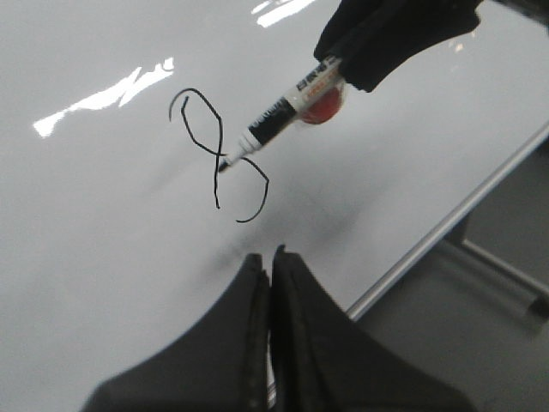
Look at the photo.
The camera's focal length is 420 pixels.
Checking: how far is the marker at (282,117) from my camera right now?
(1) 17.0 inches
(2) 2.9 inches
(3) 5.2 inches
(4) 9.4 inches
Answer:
4
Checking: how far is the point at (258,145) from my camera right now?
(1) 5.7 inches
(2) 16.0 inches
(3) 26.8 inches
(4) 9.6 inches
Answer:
4
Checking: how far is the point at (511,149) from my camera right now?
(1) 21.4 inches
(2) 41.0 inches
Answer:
1
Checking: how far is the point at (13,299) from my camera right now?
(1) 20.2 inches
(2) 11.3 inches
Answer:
2
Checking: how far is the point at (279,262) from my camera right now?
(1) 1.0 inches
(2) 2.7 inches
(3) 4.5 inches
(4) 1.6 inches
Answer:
3
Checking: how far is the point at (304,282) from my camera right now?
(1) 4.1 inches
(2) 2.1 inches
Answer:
1
